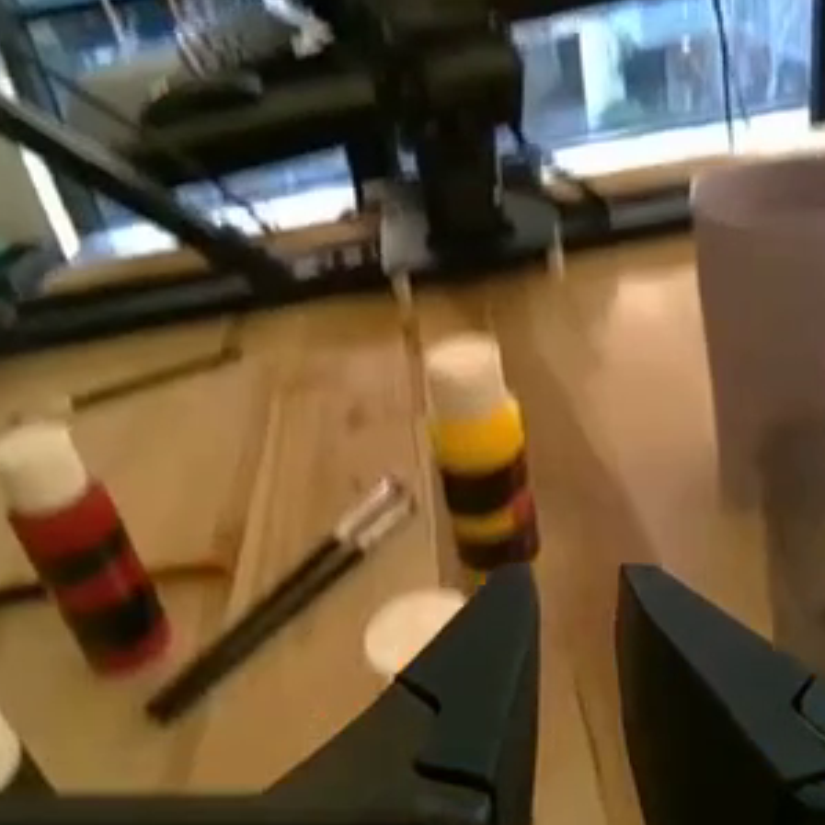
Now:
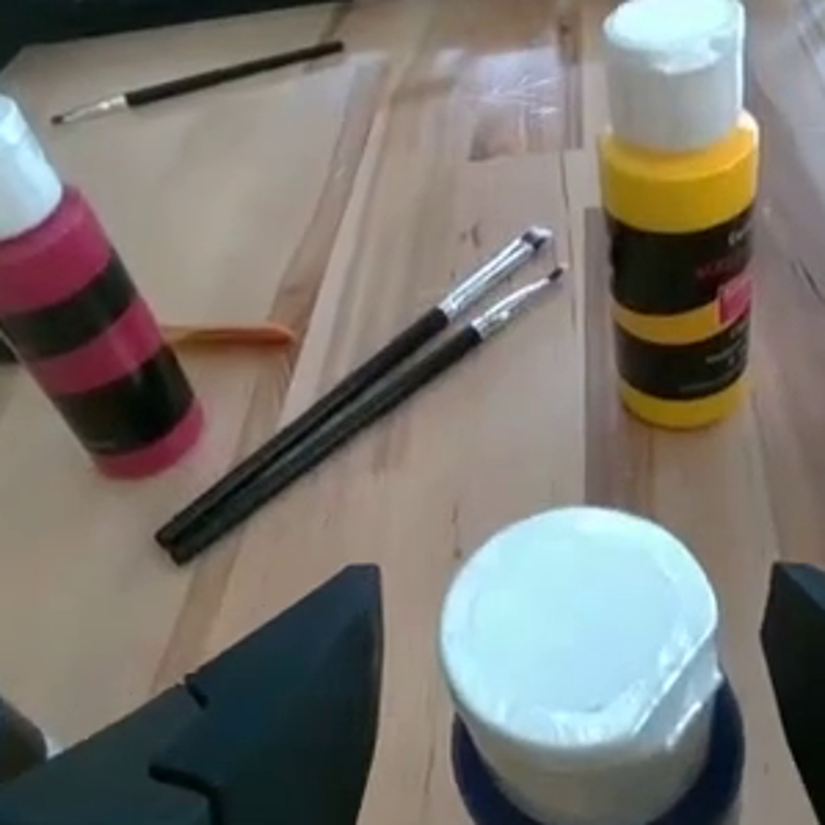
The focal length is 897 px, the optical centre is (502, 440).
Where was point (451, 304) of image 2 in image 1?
[341, 531]
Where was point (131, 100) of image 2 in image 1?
[75, 403]
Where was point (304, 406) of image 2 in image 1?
[243, 609]
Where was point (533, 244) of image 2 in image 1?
[394, 488]
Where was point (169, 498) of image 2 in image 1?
[150, 684]
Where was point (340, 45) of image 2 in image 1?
[239, 351]
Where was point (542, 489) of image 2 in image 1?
hidden
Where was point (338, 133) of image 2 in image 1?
[245, 418]
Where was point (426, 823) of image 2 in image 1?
out of view
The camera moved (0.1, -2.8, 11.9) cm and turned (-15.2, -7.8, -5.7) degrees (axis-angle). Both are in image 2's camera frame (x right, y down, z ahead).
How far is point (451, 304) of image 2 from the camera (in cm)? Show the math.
Same point in image 1: (341, 531)
Lens distortion: small
Without the rotation = (341, 531) rotated by (15.2, 7.8, 5.7) degrees = (468, 281)
Disparity in y = 281 - 304 = -23 px
Pixels from centre = 281 - 440 = -159 px
Depth = (focal length * move down - pixels from centre * move ahead) / disparity = (897 * (-2.8) - (-159) * 11.9) / (-23) = (-2511.6 - (-1892.1)) / (-23) = -619.5 / (-23) = 26.9 cm
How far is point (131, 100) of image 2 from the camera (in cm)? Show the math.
Same point in image 1: (75, 403)
Lens distortion: small
Without the rotation = (75, 403) rotated by (15.2, 7.8, 5.7) degrees = (217, 128)
Disparity in x = 217 - 131 = 86 px
Pixels from centre = 217 - 502 = -285 px
Depth = (focal length * move right - pixels from centre * move ahead) / disparity = (897 * 0.1 - (-285) * 11.9) / 86 = (89.7 - (-3391.5)) / 86 = 3481.2 / 86 = 40.5 cm
